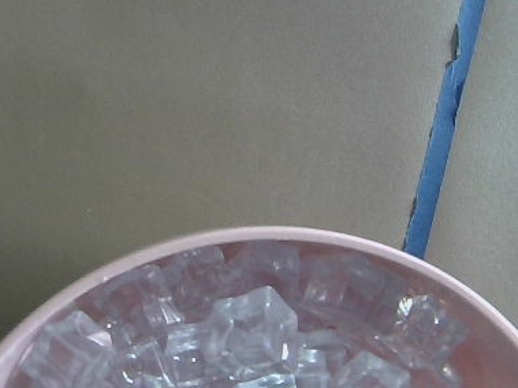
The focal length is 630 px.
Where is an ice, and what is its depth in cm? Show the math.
Pixel: (259, 343)
Edges: (211, 335), (296, 331)
Size in pixels = √((296 − 211)² + (335 − 331)²) = 85 px
Actual size ≈ 2.9 cm
Depth = focal length × actual size / size in pixels = 630 × 2.9 / 85 = 21.5 cm
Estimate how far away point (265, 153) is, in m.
0.276
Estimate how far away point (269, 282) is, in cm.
22.7
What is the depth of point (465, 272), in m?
0.283
